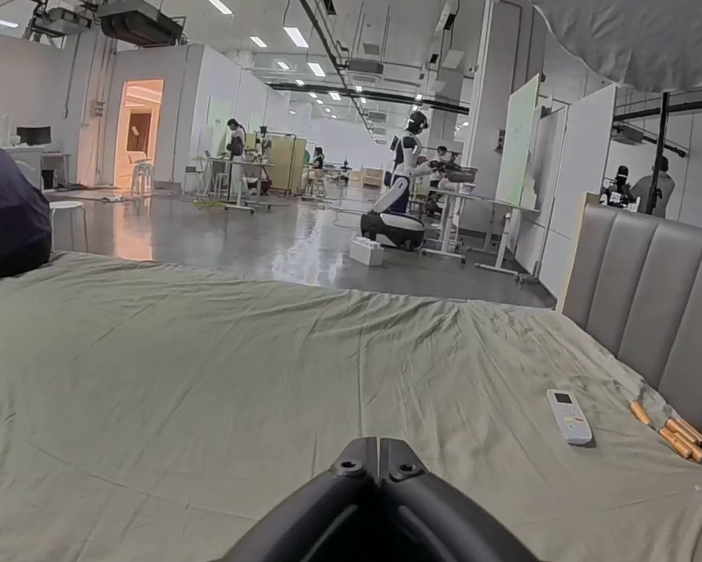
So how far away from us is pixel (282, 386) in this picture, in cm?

I'd estimate 56.0 cm.

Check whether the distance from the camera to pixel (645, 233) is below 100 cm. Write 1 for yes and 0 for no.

1

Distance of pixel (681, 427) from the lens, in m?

Somewhere near 0.454 m.

